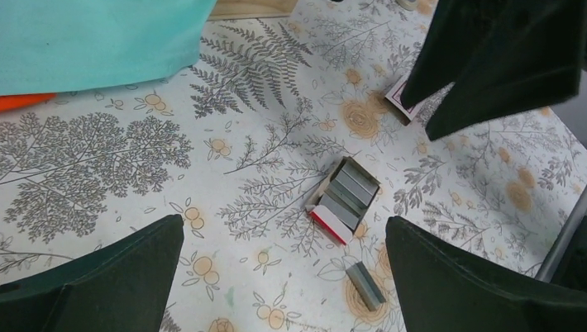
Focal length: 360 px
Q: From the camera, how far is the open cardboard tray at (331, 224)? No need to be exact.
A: 27 cm
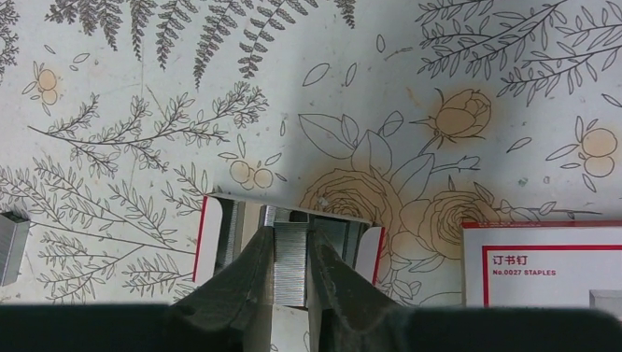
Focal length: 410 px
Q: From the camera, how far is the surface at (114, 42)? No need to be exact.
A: 17 cm
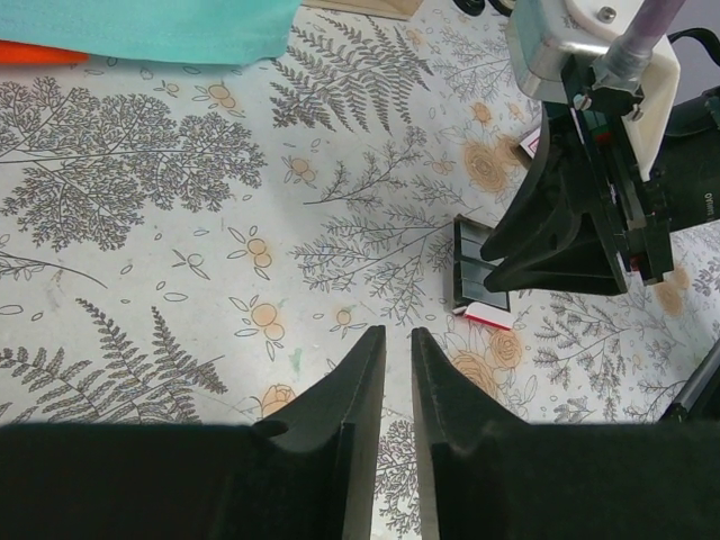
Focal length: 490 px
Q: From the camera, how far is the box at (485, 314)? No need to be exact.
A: 30 cm
